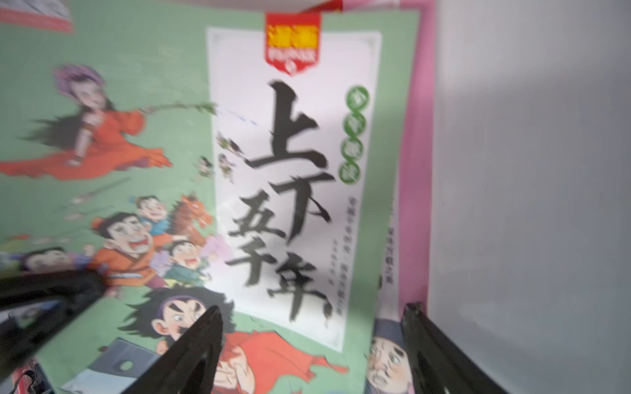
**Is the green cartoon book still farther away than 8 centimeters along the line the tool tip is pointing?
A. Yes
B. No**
B

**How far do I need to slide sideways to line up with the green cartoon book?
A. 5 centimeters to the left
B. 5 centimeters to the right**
A

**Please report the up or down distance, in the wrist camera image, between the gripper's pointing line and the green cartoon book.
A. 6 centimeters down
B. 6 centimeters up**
B

